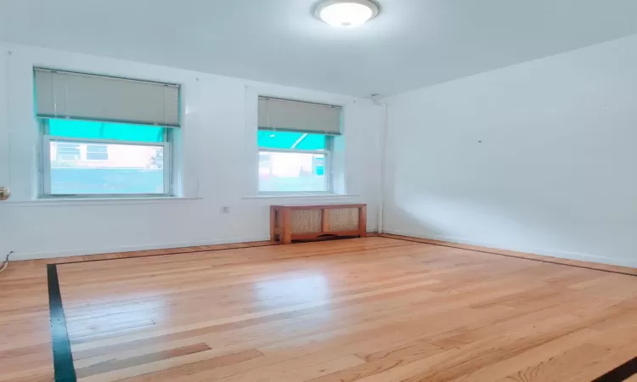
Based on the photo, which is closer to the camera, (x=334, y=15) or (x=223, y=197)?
(x=334, y=15)

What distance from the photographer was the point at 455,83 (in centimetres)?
551

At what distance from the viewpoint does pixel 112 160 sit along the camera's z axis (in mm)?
4820

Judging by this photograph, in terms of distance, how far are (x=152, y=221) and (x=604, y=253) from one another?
15.6 ft

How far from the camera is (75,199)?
4469mm

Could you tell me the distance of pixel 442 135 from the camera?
571 cm

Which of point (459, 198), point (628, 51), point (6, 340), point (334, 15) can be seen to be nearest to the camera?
point (6, 340)

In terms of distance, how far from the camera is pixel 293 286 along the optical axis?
126 inches

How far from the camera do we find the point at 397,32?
3.78 meters

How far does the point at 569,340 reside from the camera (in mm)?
2117

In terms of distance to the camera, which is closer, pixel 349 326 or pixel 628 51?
pixel 349 326

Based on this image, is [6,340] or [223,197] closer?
[6,340]

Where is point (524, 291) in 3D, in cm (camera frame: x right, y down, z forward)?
(151, 74, 308)

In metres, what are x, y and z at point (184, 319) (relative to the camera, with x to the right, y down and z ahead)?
(-0.76, 0.73, 2.40)

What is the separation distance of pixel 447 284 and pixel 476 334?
1.11m

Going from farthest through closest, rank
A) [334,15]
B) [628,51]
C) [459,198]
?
[459,198] > [628,51] > [334,15]

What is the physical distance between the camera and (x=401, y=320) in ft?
7.93

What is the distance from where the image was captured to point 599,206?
4.17 metres

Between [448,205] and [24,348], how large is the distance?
4.85 metres

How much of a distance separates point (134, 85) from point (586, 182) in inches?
193

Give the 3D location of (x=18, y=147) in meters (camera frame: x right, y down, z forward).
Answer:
(-2.95, -0.43, 4.14)

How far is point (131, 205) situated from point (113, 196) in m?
0.28

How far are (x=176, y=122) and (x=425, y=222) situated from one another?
141 inches
